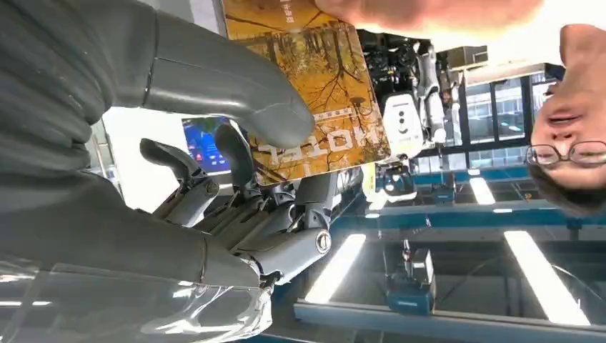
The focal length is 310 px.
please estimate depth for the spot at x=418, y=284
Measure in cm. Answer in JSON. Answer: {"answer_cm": 190.7}
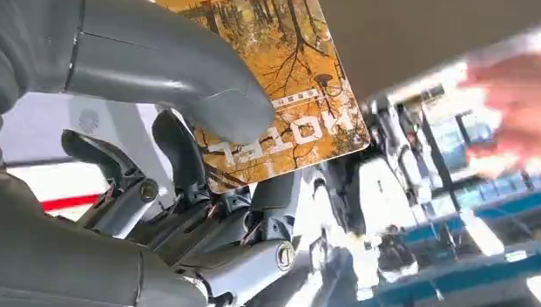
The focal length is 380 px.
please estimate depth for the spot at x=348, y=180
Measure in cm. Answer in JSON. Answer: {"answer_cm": 207.0}
